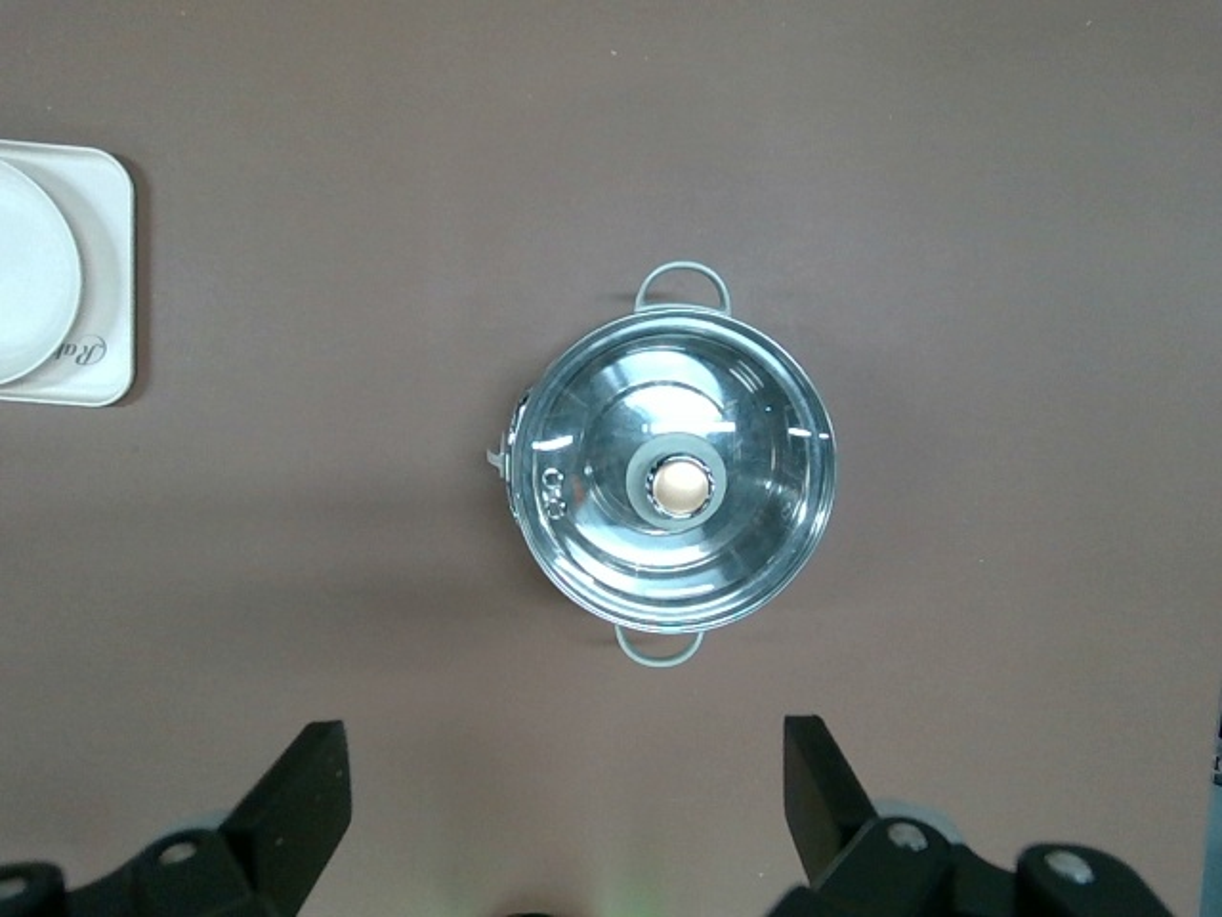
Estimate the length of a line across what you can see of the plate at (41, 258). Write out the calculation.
Real size ≈ 15.0 cm
Edges: (41, 188), (41, 363)
Size in the image = 363 - 188 = 175 px
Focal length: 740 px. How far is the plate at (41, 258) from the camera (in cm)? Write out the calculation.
Depth = focal length · real size / size in the image = 740 · 15.0 / 175 = 63.4 cm
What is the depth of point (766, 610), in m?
0.694
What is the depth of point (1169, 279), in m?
0.659
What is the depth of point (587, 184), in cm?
64.3
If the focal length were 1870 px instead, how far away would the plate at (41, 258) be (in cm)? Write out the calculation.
Depth = focal length · real size / size in the image = 1870 · 15.0 / 175 = 160.3 cm
